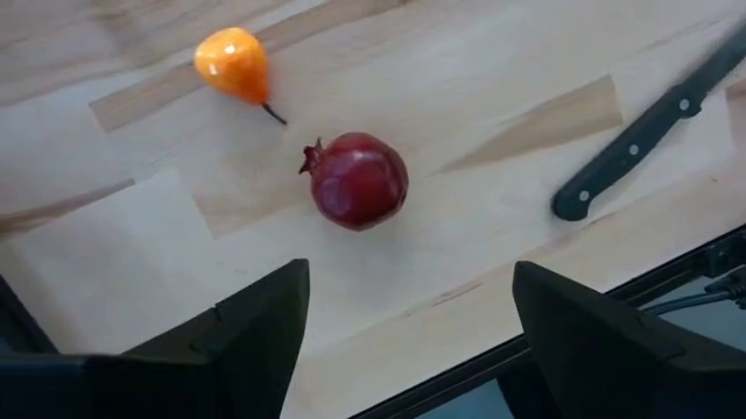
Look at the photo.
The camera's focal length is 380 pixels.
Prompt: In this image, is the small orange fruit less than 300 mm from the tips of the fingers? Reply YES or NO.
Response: YES.

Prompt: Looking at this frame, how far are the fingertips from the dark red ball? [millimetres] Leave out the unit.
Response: 71

